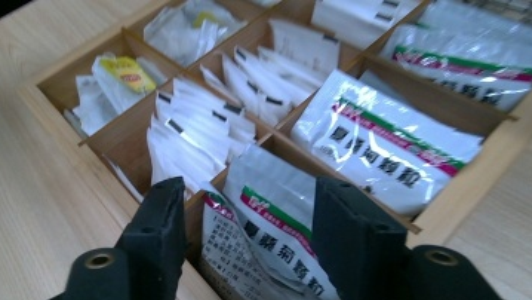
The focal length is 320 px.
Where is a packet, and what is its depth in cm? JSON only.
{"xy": [399, 153], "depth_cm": 13.3}
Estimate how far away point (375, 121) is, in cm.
14.3
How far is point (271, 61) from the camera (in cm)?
17.8
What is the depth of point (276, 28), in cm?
19.5
